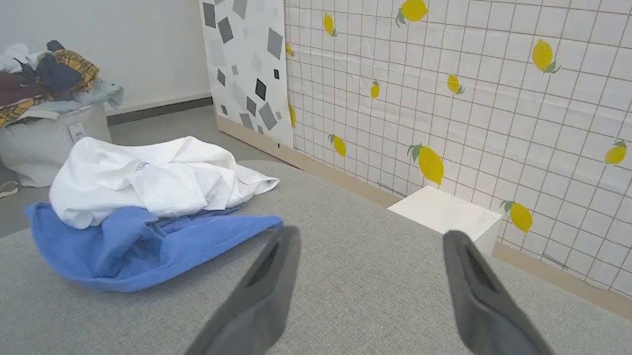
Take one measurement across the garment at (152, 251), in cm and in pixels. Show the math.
Real span ≈ 6.1 cm
Edges: (152, 285), (154, 216)
Apparent span = sqrt((154 - 152)^2 + (285 - 216)^2) = 69 px
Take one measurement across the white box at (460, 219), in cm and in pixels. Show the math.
Real span ≈ 23.5 cm
Edges: (410, 195), (496, 236)
Apparent span = sqrt((496 - 410)^2 + (236 - 195)^2) = 95 px
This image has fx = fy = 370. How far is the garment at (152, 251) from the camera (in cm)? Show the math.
Distance from the camera = focal length * real span / apparent span = 370 * 6.1 / 69 = 32.7 cm
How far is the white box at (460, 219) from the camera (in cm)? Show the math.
Distance from the camera = focal length * real span / apparent span = 370 * 23.5 / 95 = 91.5 cm
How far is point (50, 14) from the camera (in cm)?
144.4
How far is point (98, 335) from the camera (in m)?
0.286
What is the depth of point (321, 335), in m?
0.289
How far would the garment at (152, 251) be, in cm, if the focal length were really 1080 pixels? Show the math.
Distance from the camera = focal length * real span / apparent span = 1080 * 6.1 / 69 = 95.5 cm
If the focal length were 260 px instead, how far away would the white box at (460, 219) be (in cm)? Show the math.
Distance from the camera = focal length * real span / apparent span = 260 * 23.5 / 95 = 64.3 cm
